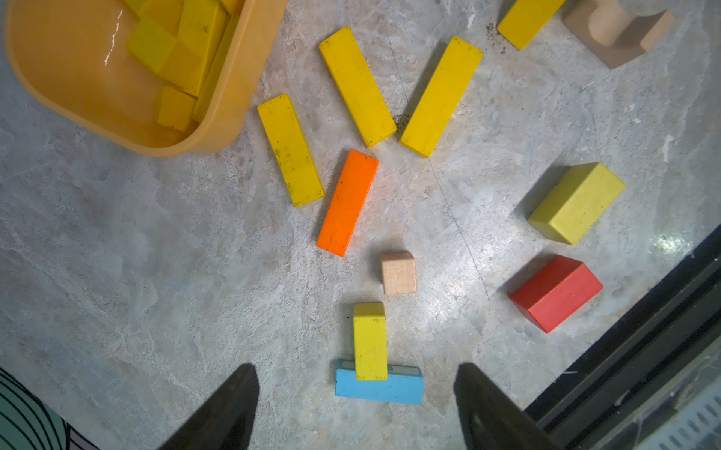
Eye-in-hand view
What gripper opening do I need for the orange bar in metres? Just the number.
0.028
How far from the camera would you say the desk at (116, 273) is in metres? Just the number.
0.262
